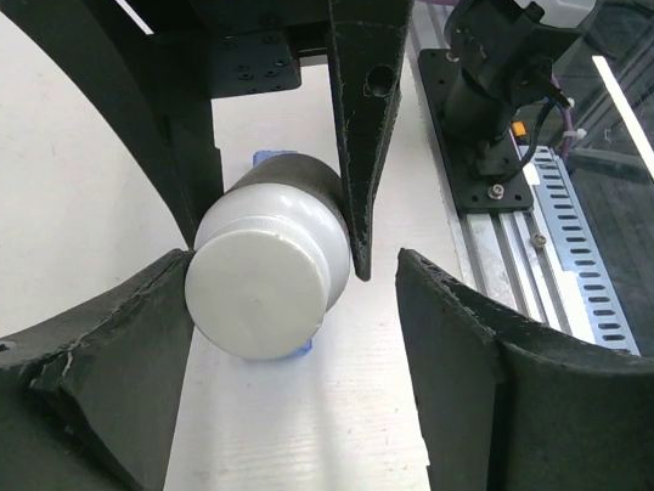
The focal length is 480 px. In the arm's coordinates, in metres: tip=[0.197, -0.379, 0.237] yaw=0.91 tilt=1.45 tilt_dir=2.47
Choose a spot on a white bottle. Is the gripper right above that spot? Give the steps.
White bottle: pixel (268, 272)
Going straight down, the gripper lands at: (297, 261)
Gap right in the picture ≈ -0.008 m
Gap up in the picture ≈ -0.013 m
Picture right, in the arm's axes = (cos(yaw), sin(yaw)) = (cos(0.91), sin(0.91)) = (0.614, 0.790)
Picture up, in the arm's axes = (-sin(yaw), cos(yaw)) = (-0.790, 0.614)
Move = gap right × picture right + gap up × picture up = -0.008 × (0.614, 0.790) + (-0.013) × (-0.790, 0.614) = (0.005, -0.014) m
Target = tip + move = (0.197, -0.379) + (0.005, -0.014) = (0.202, -0.393) m
Length of the move = √(0.005² + (-0.014)²) = 0.015 m
Lined up (within 0.02 m)? 0.015 < 0.02, so yes
